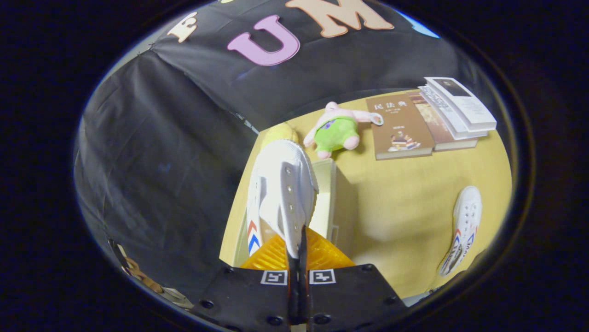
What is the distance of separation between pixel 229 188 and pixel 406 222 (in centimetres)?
83.1

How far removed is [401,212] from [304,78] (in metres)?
0.708

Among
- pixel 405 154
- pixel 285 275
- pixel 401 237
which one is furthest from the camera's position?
pixel 405 154

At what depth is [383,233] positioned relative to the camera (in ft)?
0.917

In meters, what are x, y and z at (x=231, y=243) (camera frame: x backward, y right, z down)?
(-0.570, -0.303, 0.375)

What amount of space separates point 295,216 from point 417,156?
37.4cm

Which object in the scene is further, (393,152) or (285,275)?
(393,152)

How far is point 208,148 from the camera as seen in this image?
702 mm

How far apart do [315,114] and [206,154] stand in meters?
0.597

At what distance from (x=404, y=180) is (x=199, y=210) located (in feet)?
2.798

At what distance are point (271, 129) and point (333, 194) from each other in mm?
454

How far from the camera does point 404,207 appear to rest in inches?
10.93

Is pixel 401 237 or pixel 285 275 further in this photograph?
pixel 401 237

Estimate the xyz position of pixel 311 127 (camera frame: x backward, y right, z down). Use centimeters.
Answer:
(-61.1, 5.5, -21.4)

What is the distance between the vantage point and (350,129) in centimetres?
36.9

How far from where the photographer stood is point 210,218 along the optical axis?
0.670 metres

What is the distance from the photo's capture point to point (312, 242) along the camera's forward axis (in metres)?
0.111

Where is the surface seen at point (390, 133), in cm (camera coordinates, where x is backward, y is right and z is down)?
(-34.8, 25.5, -12.1)

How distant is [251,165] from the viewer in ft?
2.399

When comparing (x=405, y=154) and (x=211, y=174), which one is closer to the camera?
(x=405, y=154)

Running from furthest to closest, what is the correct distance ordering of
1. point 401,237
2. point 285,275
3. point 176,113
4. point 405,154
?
point 176,113, point 405,154, point 401,237, point 285,275

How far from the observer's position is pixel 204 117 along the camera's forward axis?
66.6 cm

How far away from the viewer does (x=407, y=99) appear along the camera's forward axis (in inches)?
14.23
